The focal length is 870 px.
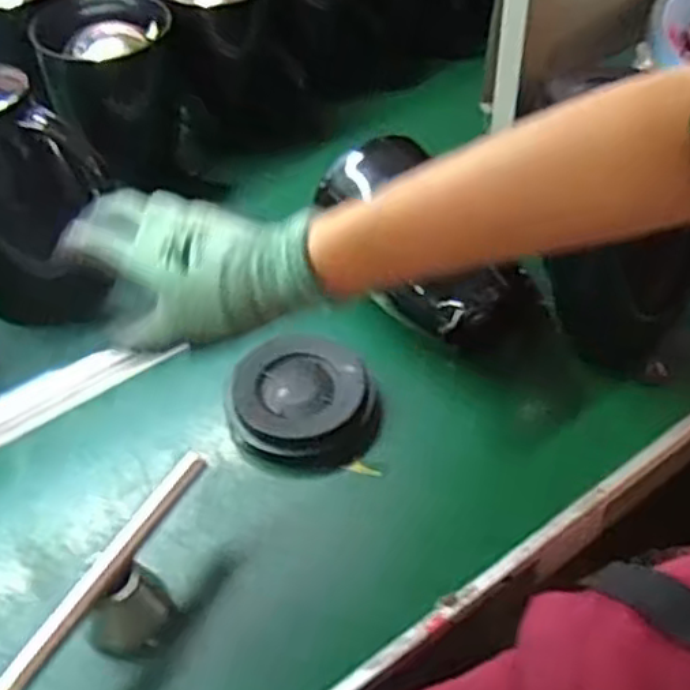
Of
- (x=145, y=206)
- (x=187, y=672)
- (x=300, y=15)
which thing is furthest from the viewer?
(x=300, y=15)

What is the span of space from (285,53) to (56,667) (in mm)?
668

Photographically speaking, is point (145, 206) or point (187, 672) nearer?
point (145, 206)

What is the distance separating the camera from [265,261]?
463 millimetres

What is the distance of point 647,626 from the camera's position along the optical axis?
505 millimetres

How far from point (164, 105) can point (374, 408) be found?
423mm

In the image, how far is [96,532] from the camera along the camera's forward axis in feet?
2.211

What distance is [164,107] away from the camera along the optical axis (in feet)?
3.038

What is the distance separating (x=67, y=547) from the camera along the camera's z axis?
0.668 m

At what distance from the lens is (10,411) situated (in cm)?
74.3

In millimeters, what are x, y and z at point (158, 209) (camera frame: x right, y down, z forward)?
(-113, -83, 528)

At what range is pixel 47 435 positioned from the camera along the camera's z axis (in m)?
0.728

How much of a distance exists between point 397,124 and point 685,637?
72.4cm

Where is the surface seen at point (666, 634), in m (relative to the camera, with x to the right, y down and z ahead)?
(0.179, 0.161, 0.494)

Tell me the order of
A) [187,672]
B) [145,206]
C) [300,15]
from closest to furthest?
[145,206] < [187,672] < [300,15]

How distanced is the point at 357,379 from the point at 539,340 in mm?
163

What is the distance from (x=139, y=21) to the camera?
0.861m

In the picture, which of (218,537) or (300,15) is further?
(300,15)

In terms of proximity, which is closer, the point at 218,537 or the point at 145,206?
the point at 145,206

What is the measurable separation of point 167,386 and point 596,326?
1.223 ft

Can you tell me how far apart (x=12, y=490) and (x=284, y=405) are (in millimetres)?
224

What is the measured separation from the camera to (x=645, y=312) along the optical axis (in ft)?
2.455

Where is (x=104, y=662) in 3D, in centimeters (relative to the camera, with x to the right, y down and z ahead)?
(-16.5, 21.6, 60.7)
